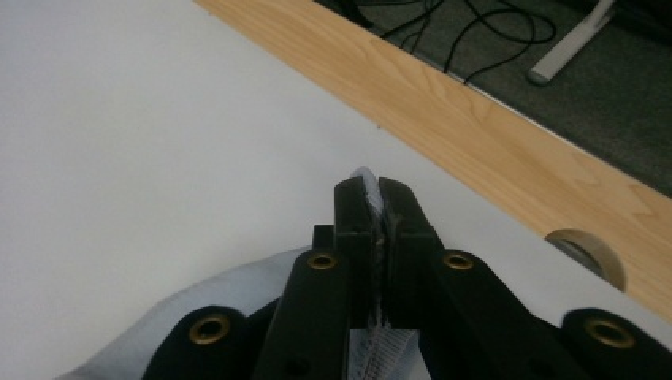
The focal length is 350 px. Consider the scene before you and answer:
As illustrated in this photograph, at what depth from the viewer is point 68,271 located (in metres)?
0.193

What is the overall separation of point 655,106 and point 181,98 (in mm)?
1458

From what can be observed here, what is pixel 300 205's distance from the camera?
0.212 metres

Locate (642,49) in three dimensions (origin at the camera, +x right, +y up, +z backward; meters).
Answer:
(1.126, 0.513, -1.257)

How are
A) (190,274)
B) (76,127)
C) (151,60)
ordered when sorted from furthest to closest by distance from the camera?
(151,60), (76,127), (190,274)

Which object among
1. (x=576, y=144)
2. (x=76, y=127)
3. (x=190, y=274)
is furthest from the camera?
(x=576, y=144)

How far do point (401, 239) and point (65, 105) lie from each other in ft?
0.955

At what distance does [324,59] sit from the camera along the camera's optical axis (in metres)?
0.310

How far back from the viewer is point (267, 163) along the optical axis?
22.8 centimetres

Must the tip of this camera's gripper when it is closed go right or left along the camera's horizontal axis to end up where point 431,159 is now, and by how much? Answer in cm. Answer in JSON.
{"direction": "right", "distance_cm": 6.2}

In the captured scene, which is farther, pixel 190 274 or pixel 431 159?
pixel 431 159

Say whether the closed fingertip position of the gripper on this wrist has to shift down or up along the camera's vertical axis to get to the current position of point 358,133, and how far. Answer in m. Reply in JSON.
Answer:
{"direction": "up", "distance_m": 0.045}

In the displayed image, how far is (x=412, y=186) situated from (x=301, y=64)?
0.161 meters

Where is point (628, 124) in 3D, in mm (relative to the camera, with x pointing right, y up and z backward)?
(928, 207, -1083)

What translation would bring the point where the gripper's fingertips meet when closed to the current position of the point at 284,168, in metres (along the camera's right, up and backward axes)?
(-0.042, 0.020, -0.114)

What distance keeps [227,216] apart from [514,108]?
1.162m

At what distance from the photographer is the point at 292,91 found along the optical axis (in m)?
0.262

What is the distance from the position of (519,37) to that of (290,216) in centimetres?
144.2

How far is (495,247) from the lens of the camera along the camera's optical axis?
197 mm

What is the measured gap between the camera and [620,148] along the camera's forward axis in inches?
40.91

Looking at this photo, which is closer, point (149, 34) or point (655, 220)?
point (655, 220)

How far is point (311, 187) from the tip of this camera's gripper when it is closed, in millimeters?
109

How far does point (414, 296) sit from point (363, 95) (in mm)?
231

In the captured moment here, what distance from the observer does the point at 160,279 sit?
190 mm

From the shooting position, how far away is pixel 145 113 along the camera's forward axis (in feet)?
0.827

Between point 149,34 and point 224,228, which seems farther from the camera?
point 149,34

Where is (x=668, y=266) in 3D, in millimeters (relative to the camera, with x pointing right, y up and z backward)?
(207, -48, -213)
